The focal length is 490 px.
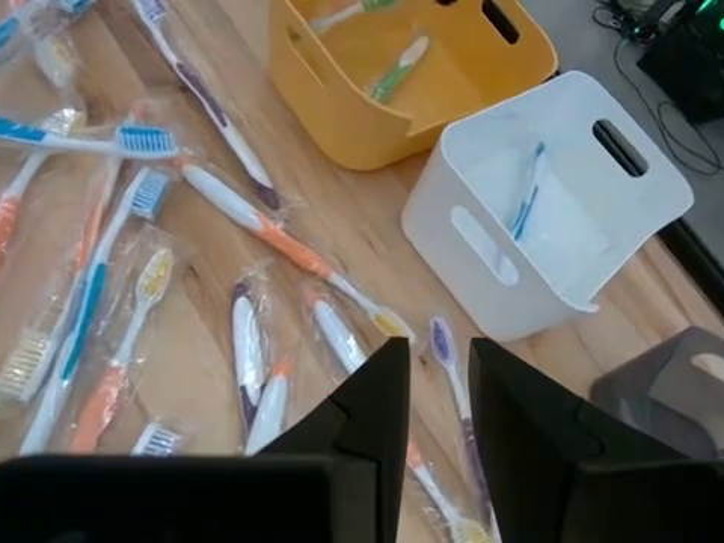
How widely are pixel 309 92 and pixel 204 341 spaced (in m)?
0.170

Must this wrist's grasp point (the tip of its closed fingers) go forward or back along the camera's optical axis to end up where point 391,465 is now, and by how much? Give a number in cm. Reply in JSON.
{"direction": "back", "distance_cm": 4.0}

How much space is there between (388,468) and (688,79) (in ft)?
9.870

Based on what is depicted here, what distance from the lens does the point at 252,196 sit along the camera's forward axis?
31.5cm

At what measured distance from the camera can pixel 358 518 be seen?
0.047 metres

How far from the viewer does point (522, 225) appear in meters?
0.369

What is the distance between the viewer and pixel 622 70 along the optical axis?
2.378 m

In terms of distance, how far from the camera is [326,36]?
1.269 feet

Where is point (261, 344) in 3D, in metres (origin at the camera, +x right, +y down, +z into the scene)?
(-0.054, 0.040, 0.271)

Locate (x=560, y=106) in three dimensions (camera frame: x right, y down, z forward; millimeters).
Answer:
(163, -136, 392)

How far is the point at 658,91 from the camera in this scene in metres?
2.411

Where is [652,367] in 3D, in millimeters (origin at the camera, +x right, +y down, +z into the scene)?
(186, 62, 301)

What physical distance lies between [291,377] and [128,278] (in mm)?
99

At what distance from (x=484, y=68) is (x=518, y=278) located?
0.771ft

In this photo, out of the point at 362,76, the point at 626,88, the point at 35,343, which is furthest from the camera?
the point at 626,88

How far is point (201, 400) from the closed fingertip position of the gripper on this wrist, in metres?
0.179

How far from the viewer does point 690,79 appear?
93.11 inches

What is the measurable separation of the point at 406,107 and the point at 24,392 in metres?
0.314

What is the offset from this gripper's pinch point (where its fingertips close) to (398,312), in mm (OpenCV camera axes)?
(6, 8, 207)

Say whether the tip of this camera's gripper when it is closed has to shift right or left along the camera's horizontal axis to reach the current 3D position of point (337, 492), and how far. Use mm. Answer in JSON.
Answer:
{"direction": "left", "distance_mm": 20}

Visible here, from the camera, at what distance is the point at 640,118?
223.2 centimetres

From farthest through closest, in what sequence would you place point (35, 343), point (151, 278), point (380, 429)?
point (151, 278) → point (35, 343) → point (380, 429)

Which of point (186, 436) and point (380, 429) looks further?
point (186, 436)

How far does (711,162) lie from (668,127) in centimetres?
27.1

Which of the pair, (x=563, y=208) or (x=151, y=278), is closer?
(x=151, y=278)

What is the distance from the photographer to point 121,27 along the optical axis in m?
0.338
